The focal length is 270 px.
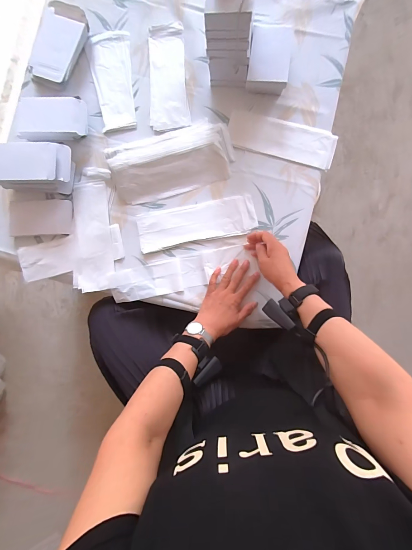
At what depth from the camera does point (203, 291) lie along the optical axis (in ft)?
2.07

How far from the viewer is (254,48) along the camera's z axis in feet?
1.91

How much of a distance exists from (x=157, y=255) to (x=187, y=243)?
78 millimetres

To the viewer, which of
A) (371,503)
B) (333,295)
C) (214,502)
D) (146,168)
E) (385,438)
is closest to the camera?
(371,503)

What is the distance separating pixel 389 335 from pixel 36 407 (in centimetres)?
155.5

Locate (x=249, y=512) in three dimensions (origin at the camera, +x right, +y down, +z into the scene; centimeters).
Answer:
(3.6, 19.5, 22.0)

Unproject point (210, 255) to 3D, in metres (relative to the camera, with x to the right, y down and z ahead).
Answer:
(0.011, -0.047, 0.631)

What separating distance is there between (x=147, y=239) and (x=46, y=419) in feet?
3.65

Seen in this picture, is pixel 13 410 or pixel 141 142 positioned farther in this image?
pixel 13 410

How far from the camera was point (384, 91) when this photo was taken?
112.2 cm

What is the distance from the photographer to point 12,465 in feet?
3.85

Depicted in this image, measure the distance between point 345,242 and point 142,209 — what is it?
0.84 metres

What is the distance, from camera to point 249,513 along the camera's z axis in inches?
8.64

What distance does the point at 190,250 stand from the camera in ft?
2.09

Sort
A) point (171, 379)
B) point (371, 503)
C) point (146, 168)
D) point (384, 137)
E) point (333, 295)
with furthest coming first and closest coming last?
point (384, 137) → point (146, 168) → point (333, 295) → point (171, 379) → point (371, 503)

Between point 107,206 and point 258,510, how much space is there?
0.63 meters

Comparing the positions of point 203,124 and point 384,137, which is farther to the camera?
point 384,137

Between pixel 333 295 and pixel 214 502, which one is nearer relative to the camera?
pixel 214 502

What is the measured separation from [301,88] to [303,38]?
0.431 feet

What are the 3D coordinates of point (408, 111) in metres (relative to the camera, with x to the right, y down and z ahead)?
(0.812, -0.656, 1.071)

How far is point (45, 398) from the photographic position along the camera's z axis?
3.959 ft

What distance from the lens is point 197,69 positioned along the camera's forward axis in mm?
667

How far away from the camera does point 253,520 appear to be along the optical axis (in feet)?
0.70
